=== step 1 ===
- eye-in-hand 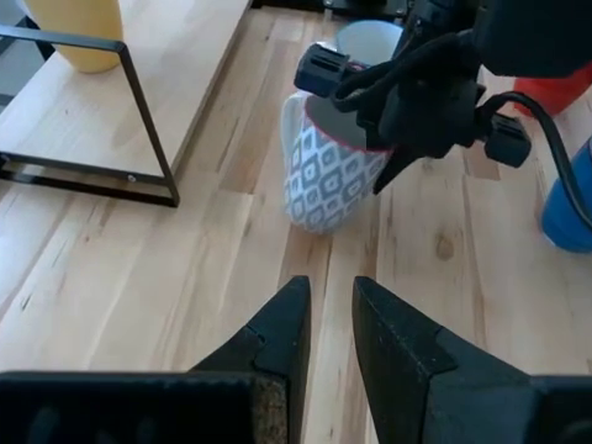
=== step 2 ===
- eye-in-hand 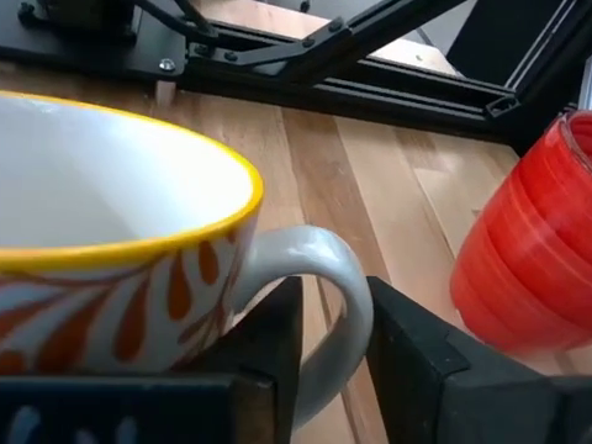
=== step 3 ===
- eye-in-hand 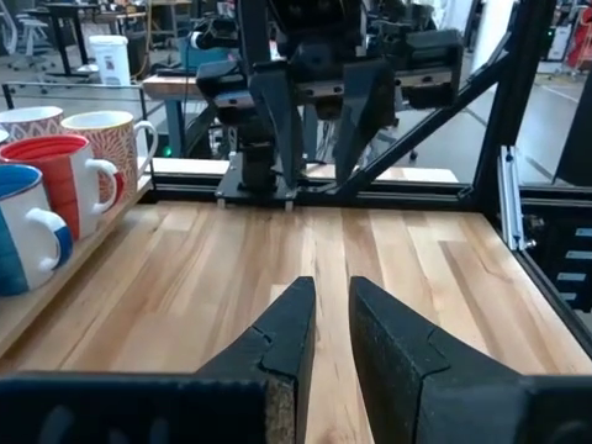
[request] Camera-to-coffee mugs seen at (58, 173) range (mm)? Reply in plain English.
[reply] In camera coordinates, the coffee mugs seen at (58, 173) have a depth of 408 mm.
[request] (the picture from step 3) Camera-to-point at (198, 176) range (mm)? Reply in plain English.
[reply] The camera depth at the point at (198, 176) is 695 mm.
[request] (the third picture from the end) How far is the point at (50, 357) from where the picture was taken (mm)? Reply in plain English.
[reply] The point at (50, 357) is at a depth of 319 mm.
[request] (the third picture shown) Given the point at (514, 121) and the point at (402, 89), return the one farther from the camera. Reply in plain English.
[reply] Between the point at (514, 121) and the point at (402, 89), the more distant from the lens is the point at (514, 121).
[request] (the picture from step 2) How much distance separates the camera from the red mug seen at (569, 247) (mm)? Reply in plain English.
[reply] From where the picture was taken, the red mug seen at (569, 247) is about 150 mm away.
